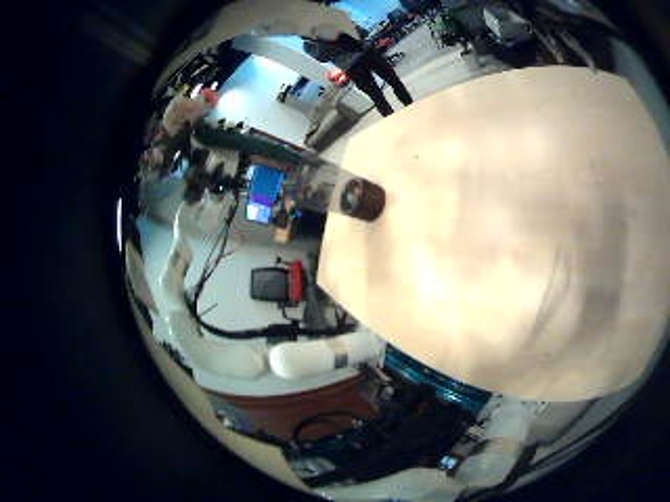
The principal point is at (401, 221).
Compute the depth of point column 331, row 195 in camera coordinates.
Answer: 34.3 centimeters
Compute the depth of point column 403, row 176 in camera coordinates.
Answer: 43.1 centimeters
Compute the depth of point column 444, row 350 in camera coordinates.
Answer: 25.2 centimeters
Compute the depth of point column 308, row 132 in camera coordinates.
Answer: 285.4 centimeters
